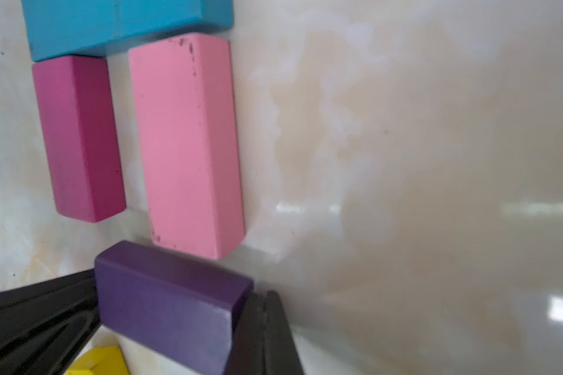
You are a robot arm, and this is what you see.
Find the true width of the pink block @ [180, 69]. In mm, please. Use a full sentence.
The width across the pink block @ [180, 69] works out to 30 mm.

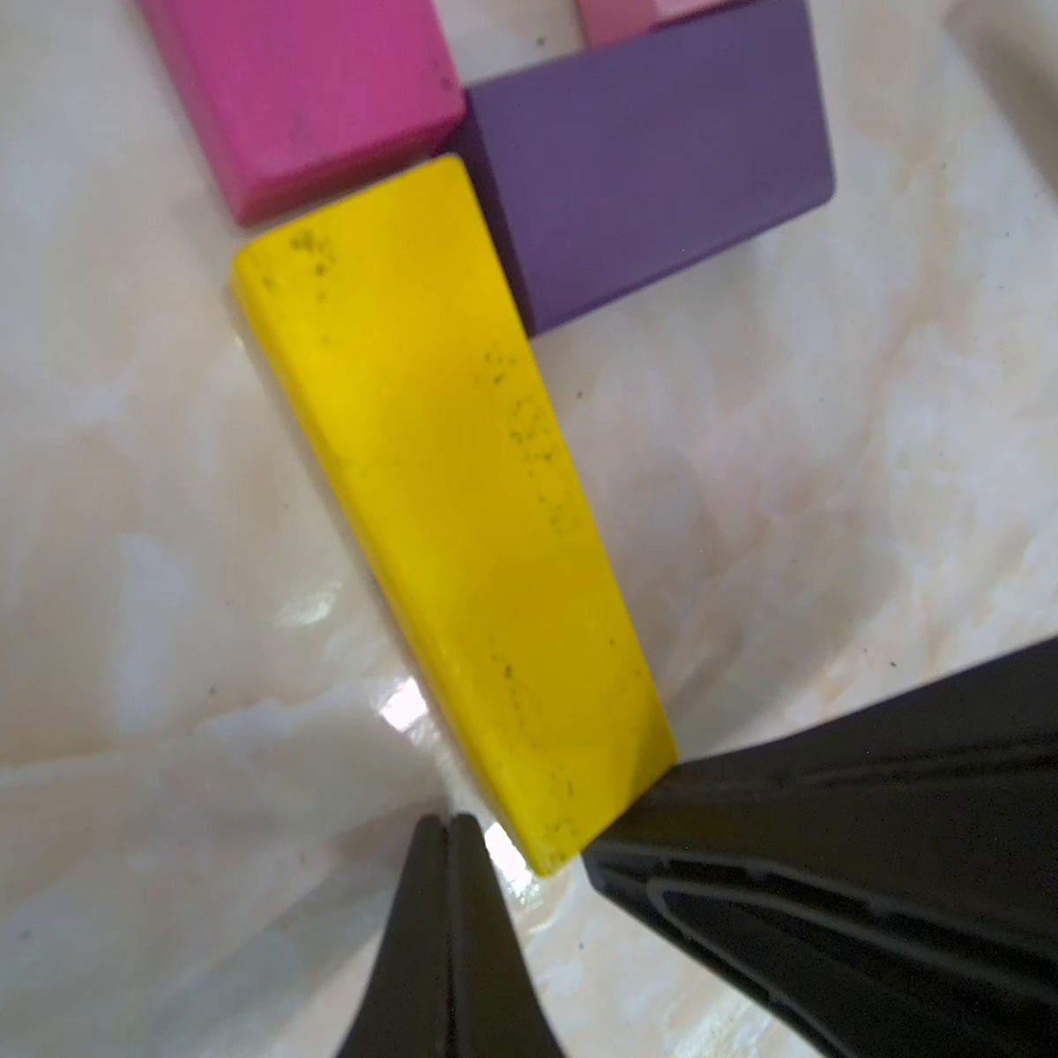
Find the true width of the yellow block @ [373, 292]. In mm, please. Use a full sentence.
The width across the yellow block @ [373, 292] works out to 30 mm.

